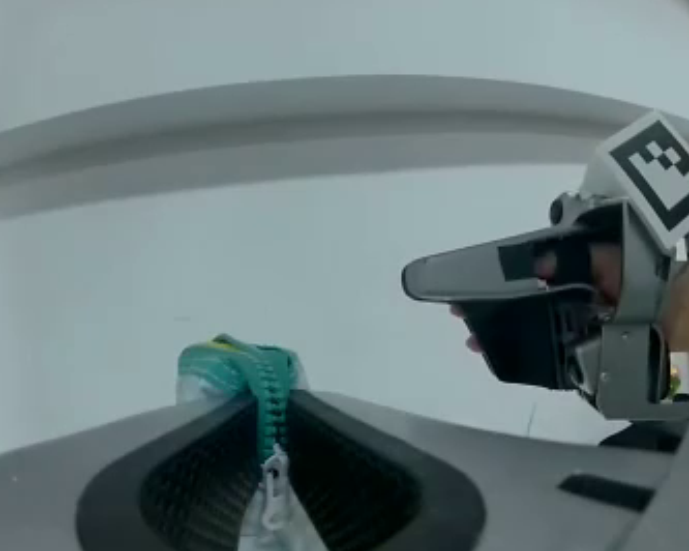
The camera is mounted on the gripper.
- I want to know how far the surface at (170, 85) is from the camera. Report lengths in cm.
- It's 47.2 centimetres away.
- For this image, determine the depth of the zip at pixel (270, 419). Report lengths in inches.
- Estimated at 4.0 inches.
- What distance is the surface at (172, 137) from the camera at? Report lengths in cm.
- 61.1 centimetres from the camera.
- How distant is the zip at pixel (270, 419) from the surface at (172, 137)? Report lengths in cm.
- The distance is about 73.1 centimetres.
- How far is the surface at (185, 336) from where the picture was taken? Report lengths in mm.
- Approximately 607 millimetres.
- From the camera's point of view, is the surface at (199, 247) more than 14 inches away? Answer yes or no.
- yes
